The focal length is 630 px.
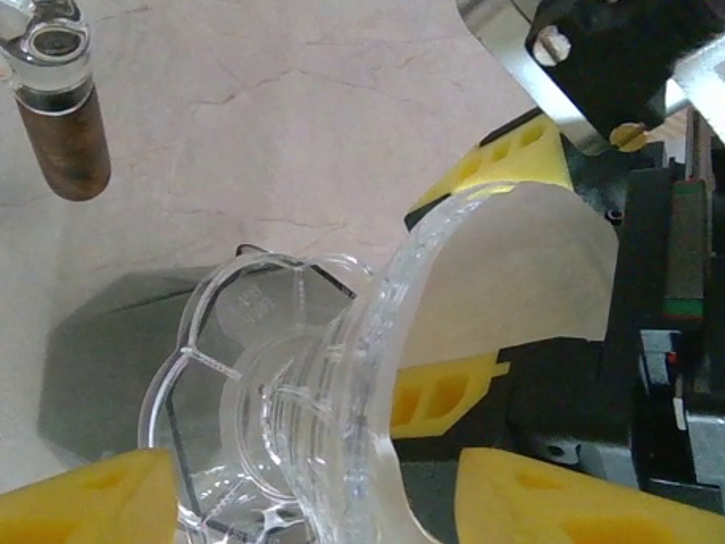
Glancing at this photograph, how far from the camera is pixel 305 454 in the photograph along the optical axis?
4.79 inches

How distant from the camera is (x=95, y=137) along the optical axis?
173 millimetres

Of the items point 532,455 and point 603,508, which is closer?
point 603,508

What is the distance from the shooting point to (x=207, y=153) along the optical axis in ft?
0.910

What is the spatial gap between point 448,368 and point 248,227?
0.175m

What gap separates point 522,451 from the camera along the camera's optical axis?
113mm

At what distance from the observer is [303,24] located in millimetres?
327

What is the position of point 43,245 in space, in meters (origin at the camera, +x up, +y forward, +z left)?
(0.010, 0.223, 0.119)

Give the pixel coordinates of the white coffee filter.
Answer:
(535,262)

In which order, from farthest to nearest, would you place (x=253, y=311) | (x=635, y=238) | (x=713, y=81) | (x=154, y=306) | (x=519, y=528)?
1. (x=154, y=306)
2. (x=253, y=311)
3. (x=635, y=238)
4. (x=713, y=81)
5. (x=519, y=528)

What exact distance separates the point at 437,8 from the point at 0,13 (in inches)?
13.37

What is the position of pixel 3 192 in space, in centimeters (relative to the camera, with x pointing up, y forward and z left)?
(2.9, 21.5, 13.1)

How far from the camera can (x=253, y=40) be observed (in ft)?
0.989

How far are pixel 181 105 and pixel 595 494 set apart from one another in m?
0.243

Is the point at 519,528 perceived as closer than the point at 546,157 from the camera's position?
Yes

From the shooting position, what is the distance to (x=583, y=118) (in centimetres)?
11.2

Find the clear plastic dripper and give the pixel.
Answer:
[273,451]

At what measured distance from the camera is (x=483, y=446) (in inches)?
4.43

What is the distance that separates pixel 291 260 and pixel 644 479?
105 millimetres
